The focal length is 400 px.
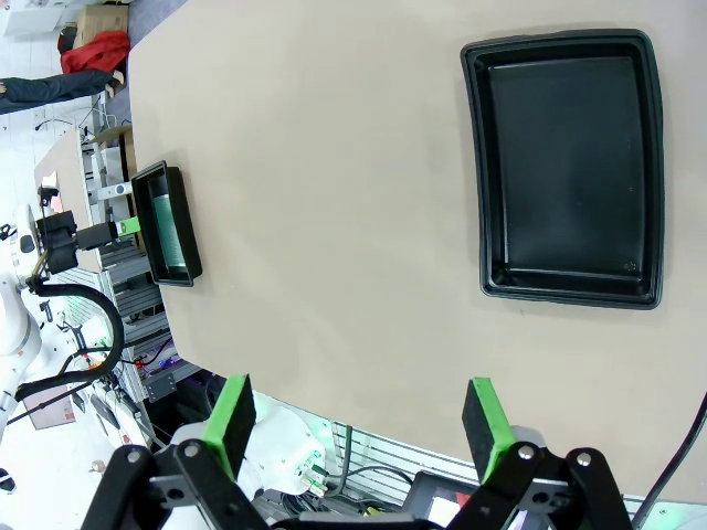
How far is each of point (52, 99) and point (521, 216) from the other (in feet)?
9.55

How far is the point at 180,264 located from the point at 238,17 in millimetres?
388

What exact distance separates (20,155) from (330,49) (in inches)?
120.34

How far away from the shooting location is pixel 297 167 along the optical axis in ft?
1.33

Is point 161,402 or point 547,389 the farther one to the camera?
point 161,402

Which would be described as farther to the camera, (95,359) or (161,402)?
(161,402)

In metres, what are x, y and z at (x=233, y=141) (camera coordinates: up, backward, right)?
(0.164, -0.453, -0.147)

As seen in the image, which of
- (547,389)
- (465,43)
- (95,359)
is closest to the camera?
(465,43)

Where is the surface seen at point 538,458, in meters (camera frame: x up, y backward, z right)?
(-0.048, -0.088, 0.048)

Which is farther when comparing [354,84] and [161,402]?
[161,402]

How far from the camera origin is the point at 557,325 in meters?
0.29

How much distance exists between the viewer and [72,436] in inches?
85.70

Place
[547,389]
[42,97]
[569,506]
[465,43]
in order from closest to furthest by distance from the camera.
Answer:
1. [569,506]
2. [465,43]
3. [547,389]
4. [42,97]

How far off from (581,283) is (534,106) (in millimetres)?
137

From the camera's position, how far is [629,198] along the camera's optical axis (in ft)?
0.77

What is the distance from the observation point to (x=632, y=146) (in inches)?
8.72

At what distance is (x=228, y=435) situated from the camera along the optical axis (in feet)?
0.34

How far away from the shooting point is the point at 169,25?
1.545ft

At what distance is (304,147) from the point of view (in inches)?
15.48

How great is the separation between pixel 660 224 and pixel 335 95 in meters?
0.30

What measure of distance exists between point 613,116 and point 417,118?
162mm

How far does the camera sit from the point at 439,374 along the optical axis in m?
0.38

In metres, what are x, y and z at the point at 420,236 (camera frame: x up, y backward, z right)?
(0.034, -0.348, 0.060)
